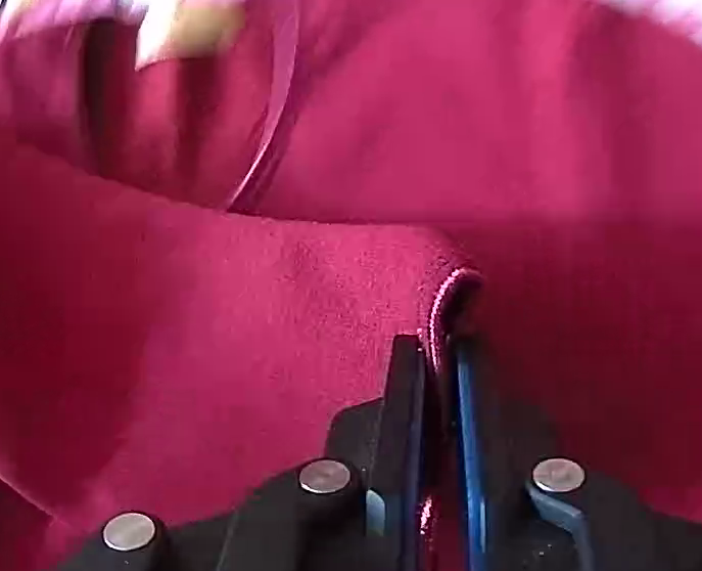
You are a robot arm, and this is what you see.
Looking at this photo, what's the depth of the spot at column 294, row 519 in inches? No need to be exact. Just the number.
3
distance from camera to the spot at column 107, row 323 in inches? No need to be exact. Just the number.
7
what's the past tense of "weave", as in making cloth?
wove
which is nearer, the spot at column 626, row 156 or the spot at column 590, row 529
spot at column 590, row 529
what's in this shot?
A black two-jaw gripper with blue inner pads is pinching a folded edge of magenta-red fabric, with more of the same cloth filling the background.
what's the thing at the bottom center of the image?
robot gripper jaws
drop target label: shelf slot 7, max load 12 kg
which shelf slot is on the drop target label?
The label says shelf slot 7.
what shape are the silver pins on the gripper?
They have round, flat heads.
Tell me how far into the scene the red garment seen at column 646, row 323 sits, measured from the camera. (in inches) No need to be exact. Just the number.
6
